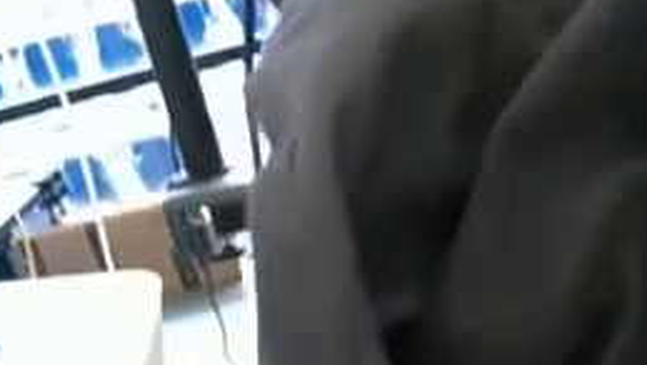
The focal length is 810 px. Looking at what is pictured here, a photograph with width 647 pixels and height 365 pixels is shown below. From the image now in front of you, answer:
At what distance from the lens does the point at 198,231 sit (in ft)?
3.129

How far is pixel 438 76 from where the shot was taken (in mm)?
116

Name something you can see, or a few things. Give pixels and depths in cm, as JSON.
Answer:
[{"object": "cloth", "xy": [638, 163], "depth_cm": 11.3}]

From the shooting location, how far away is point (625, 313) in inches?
4.45

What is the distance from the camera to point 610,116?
0.373 feet

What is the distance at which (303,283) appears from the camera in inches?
4.26

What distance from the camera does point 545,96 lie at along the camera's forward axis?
0.114 metres

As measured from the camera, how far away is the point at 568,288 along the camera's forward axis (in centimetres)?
11.2

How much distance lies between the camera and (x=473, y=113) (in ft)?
0.389
